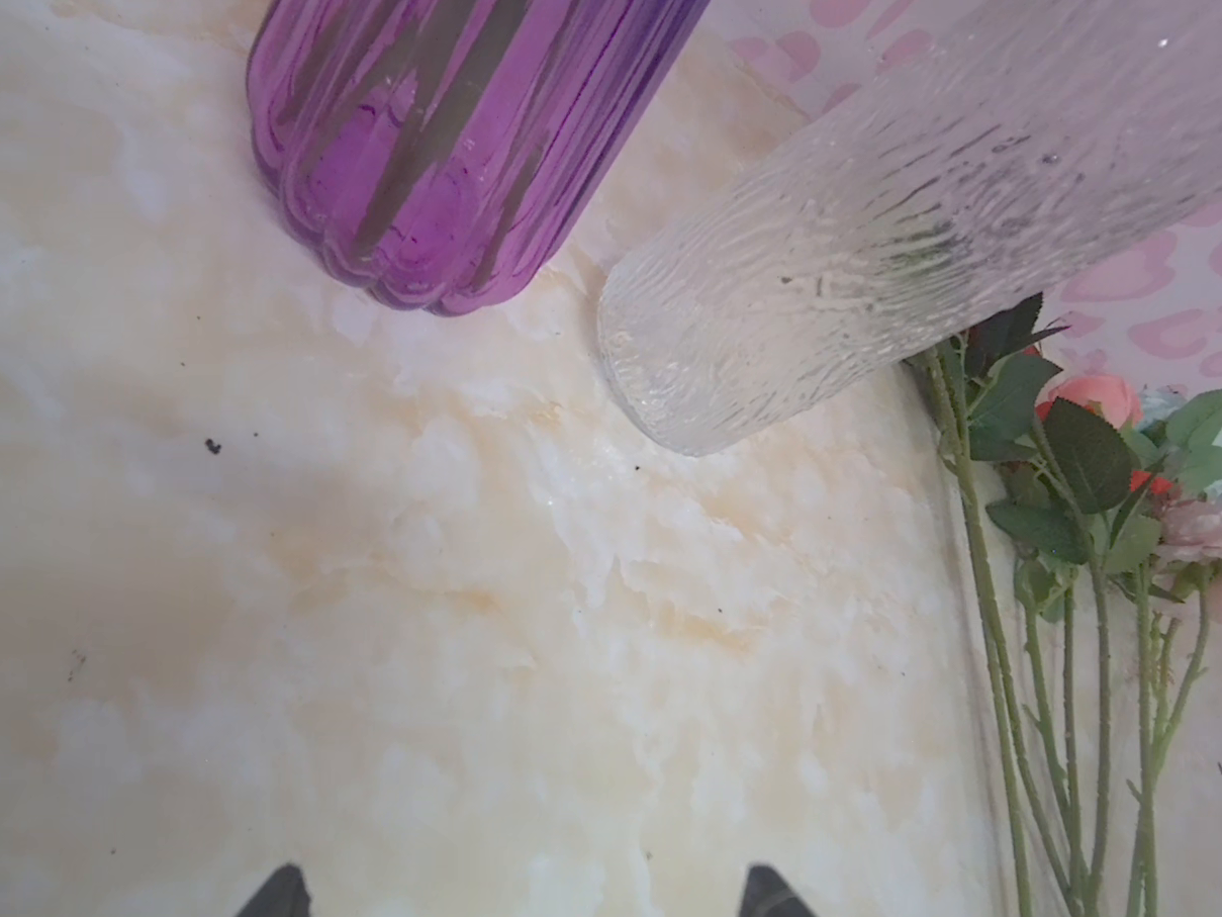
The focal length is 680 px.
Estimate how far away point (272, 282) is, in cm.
20.4
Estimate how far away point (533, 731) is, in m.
0.206
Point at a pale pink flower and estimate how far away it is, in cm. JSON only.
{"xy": [1208, 532], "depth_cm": 44.8}
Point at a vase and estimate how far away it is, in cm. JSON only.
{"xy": [1208, 43], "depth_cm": 15.4}
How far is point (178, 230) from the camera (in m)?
0.193
